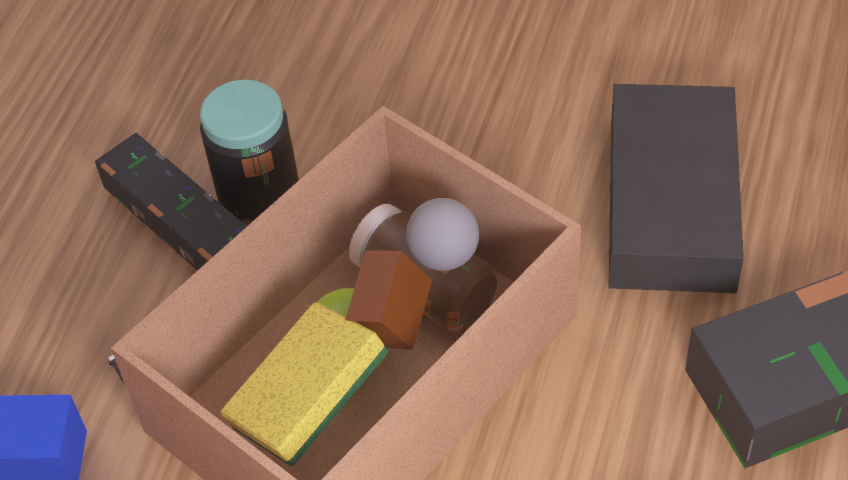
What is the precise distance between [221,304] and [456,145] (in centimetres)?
29.4

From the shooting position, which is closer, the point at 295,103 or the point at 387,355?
the point at 387,355

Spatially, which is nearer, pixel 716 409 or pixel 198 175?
pixel 716 409

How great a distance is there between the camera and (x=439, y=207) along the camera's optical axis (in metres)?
1.165

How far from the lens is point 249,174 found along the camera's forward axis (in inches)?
49.91

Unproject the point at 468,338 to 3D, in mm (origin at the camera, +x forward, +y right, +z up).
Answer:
(1092, 32, -71)

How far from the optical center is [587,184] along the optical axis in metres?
1.327

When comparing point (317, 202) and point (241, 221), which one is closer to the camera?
point (317, 202)

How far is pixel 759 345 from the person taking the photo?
3.759 feet

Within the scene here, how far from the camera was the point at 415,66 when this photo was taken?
1425 mm

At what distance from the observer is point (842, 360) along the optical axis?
3.720ft

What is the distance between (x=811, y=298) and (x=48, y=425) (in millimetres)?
589

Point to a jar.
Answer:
[247,146]

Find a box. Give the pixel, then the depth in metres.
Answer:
[167,200], 1.292 metres

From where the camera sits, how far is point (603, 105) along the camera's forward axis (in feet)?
4.536

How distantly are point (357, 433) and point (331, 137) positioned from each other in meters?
0.312

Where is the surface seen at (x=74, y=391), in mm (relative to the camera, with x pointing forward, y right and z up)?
(1225, -282, -122)

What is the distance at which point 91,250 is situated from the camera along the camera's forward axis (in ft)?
4.304

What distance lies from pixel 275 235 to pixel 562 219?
0.225 metres
